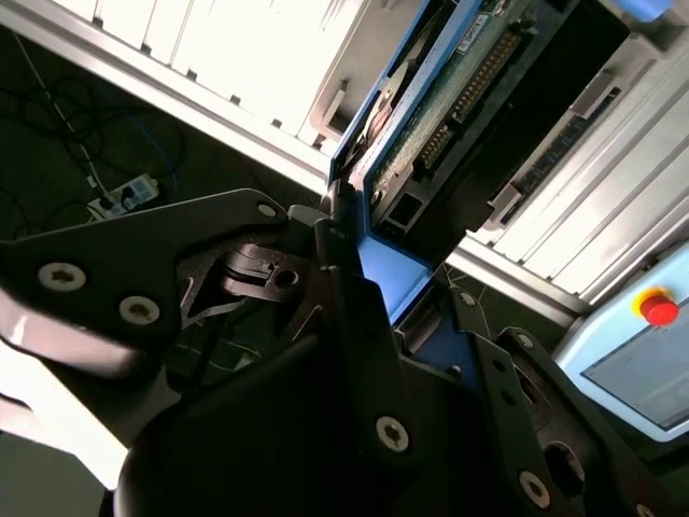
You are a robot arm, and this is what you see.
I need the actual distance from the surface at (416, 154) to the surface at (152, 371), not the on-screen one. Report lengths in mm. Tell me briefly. Roughly 92 mm in a straight line.
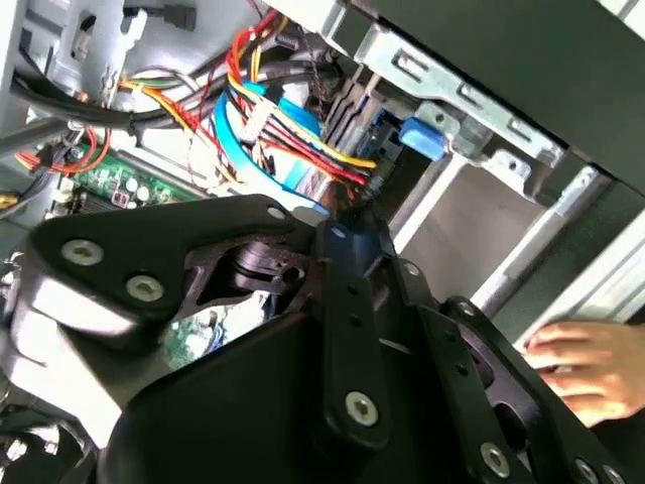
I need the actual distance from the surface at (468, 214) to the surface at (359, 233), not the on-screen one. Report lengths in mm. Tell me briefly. Roughly 127 mm in a straight line.
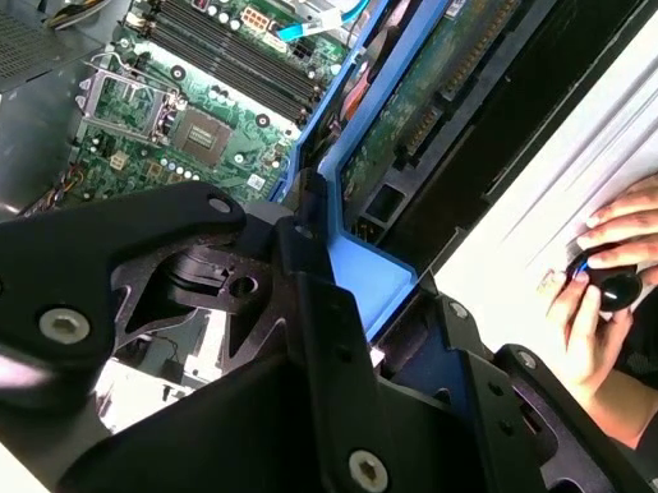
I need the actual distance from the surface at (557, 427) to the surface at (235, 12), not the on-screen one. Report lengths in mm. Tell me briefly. Roughly 357 mm in a straight line.
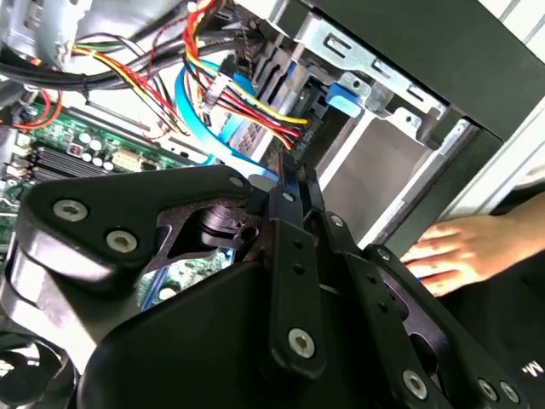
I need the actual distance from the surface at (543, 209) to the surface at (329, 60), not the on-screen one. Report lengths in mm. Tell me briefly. Roughly 481 mm in a straight line.
